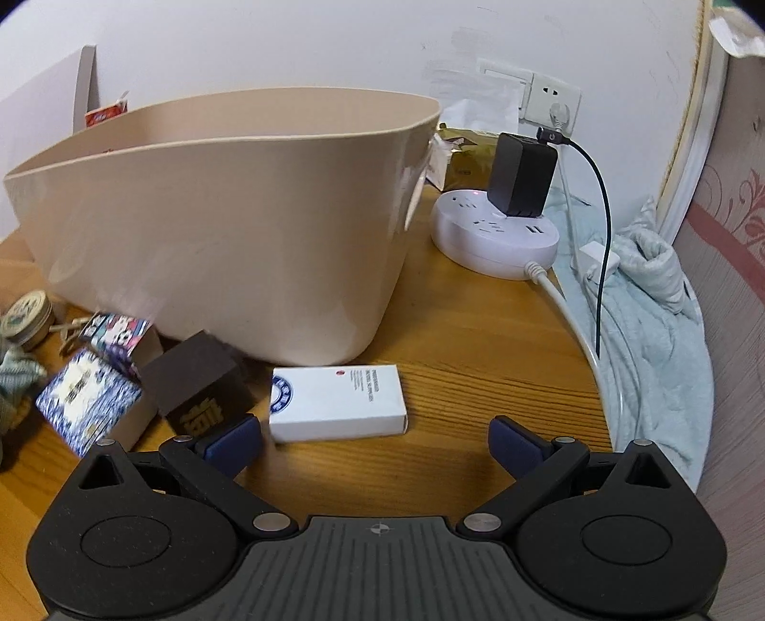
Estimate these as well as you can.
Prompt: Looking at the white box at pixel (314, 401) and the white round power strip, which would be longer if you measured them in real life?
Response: The white round power strip.

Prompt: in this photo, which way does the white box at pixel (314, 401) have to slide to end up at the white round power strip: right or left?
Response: Right.

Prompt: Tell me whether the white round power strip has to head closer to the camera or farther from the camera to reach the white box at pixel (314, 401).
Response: Closer.

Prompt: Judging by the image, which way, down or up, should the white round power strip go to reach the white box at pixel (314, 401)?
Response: Down.

